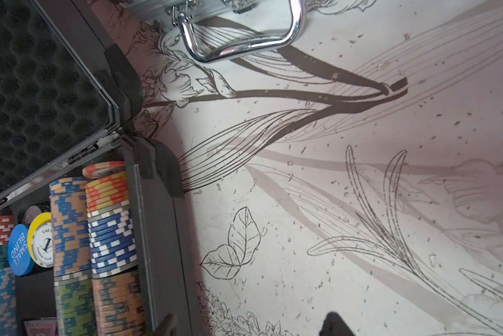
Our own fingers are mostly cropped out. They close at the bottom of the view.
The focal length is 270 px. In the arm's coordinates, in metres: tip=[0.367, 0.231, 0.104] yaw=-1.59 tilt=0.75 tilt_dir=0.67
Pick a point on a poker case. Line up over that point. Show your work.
Poker case: at (9, 91)
Where the gripper would land: (325, 273)
Error right in the image: about -0.267 m
Error up in the image: about 0.137 m
Image right, in the arm's axes = (cos(yaw), sin(yaw)) = (cos(-1.59), sin(-1.59)) = (-0.019, -1.000)
Image up, in the arm's axes = (-sin(yaw), cos(yaw)) = (1.000, -0.019)
Move = error right * image right + error up * image up = -0.267 * (-0.019, -1.000) + 0.137 * (1.000, -0.019) = (0.142, 0.264) m
New position = tip + move = (0.367, 0.231) + (0.142, 0.264) = (0.509, 0.495) m
Distance to move = sqrt(0.142^2 + 0.264^2) = 0.300 m
Lined up before moving (within 0.02 m)? 0.300 >= 0.02, so no
